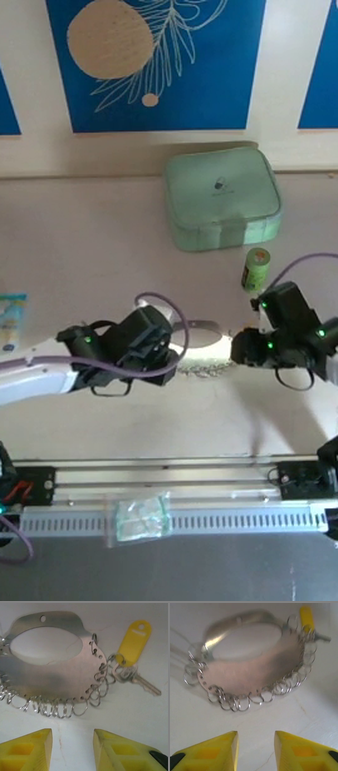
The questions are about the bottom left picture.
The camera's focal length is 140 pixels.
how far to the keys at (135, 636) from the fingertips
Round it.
12 centimetres
